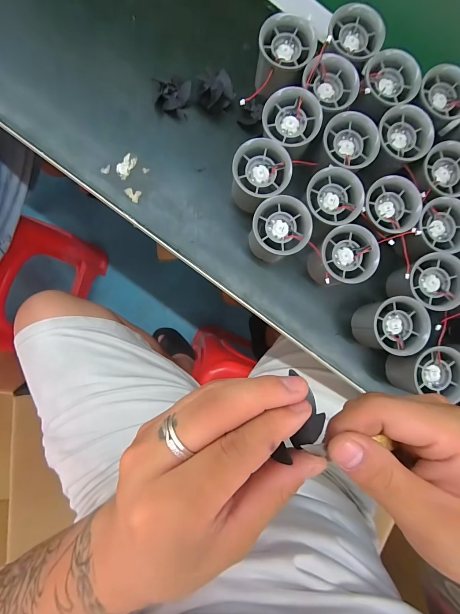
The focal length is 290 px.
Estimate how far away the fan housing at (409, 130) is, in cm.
28.7
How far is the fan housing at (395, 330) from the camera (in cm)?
30.3
